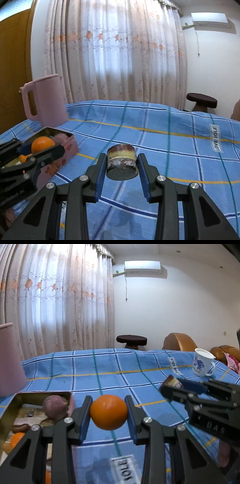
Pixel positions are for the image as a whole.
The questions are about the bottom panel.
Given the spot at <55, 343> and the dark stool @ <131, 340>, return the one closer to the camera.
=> spot at <55, 343>
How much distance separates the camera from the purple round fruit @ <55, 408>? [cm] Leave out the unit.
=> 16.4
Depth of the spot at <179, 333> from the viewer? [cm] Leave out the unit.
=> 146.3
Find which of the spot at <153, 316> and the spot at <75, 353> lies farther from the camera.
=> spot at <153, 316>
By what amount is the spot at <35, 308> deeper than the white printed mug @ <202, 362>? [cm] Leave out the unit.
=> 37.4
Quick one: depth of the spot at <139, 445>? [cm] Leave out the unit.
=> 14.9
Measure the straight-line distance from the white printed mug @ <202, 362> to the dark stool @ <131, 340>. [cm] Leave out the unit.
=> 173.2
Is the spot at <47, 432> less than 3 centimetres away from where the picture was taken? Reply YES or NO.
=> NO.
